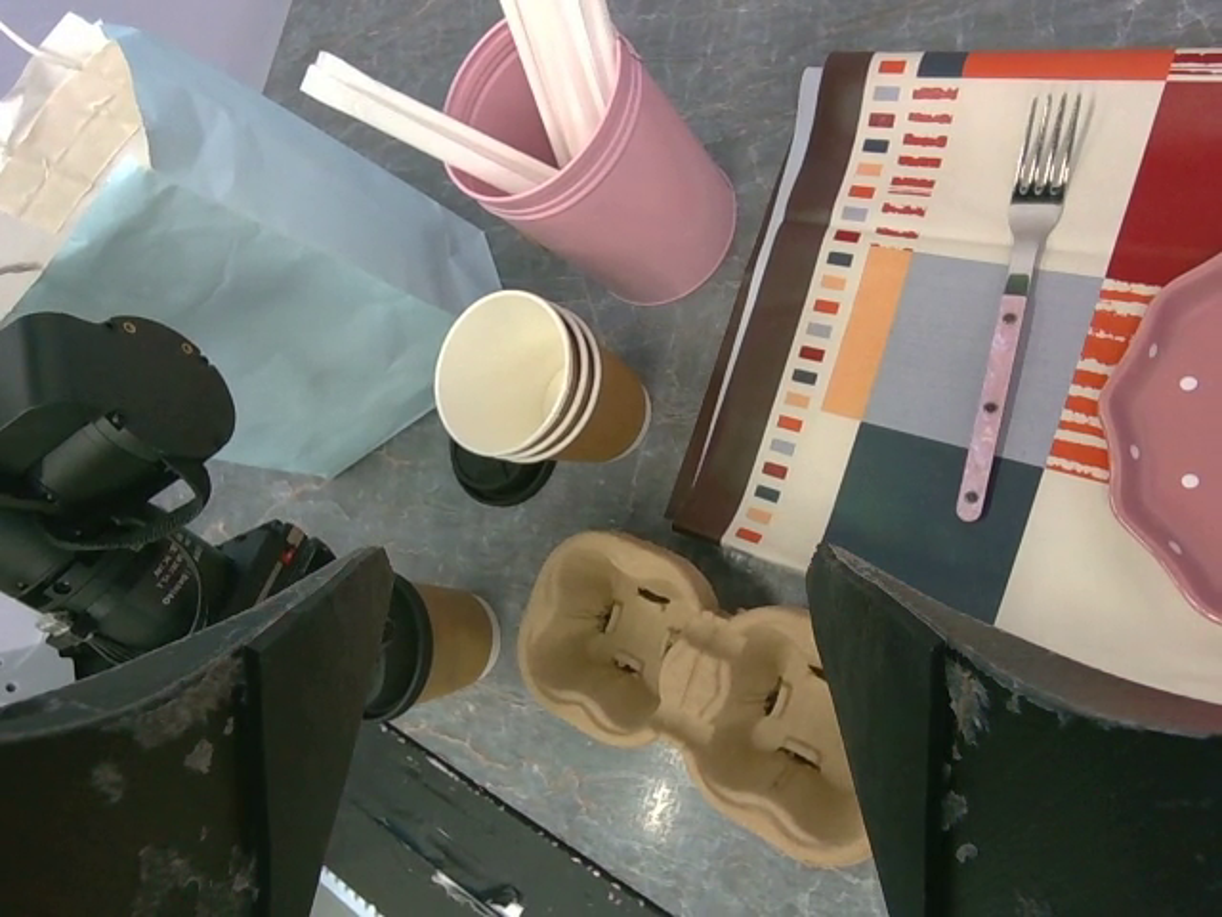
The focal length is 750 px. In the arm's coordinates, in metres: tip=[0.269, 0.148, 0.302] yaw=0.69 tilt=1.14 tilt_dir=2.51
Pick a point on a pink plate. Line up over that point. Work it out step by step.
Pink plate: pixel (1159, 405)
Spot straight below the gripper: (867, 597)
Gap right in the picture ≈ 0.138 m
Gap up in the picture ≈ 0.082 m
Picture right, in the arm's axes = (cos(yaw), sin(yaw)) = (cos(0.69), sin(0.69)) = (0.771, 0.637)
Picture up, in the arm's axes = (-sin(yaw), cos(yaw)) = (-0.637, 0.771)
Move = gap right * picture right + gap up * picture up = 0.138 * (0.771, 0.637) + 0.082 * (-0.637, 0.771) = (0.054, 0.151) m
Goal = tip + move = (0.269, 0.148) + (0.054, 0.151) = (0.323, 0.299) m
Distance to move = sqrt(0.054^2 + 0.151^2) = 0.160 m
Lined up before moving (within 0.02 m)? 0.160 >= 0.02, so no
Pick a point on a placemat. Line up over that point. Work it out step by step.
Placemat: pixel (833, 428)
Spot straight below the gripper: (867, 597)
Gap right in the picture ≈ -0.011 m
Gap up in the picture ≈ 0.093 m
Picture right, in the arm's axes = (cos(yaw), sin(yaw)) = (cos(0.69), sin(0.69)) = (0.771, 0.637)
Picture up, in the arm's axes = (-sin(yaw), cos(yaw)) = (-0.637, 0.771)
Move = gap right * picture right + gap up * picture up = -0.011 * (0.771, 0.637) + 0.093 * (-0.637, 0.771) = (-0.068, 0.065) m
Goal = tip + move = (0.269, 0.148) + (-0.068, 0.065) = (0.201, 0.213) m
Distance to move = sqrt((-0.068)^2 + 0.065^2) = 0.094 m
Lined up before moving (within 0.02 m)? 0.094 >= 0.02, so no
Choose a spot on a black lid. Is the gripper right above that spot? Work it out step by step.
Black lid: pixel (493, 482)
Spot straight below the gripper: (867, 597)
Gap right in the picture ≈ -0.239 m
Gap up in the picture ≈ 0.083 m
Picture right, in the arm's axes = (cos(yaw), sin(yaw)) = (cos(0.69), sin(0.69)) = (0.771, 0.637)
Picture up, in the arm's axes = (-sin(yaw), cos(yaw)) = (-0.637, 0.771)
Move = gap right * picture right + gap up * picture up = -0.239 * (0.771, 0.637) + 0.083 * (-0.637, 0.771) = (-0.237, -0.088) m
Goal = tip + move = (0.269, 0.148) + (-0.237, -0.088) = (0.032, 0.060) m
Distance to move = sqrt((-0.237)^2 + (-0.088)^2) = 0.253 m
Lined up (within 0.02 m)? 0.253 >= 0.02, so no
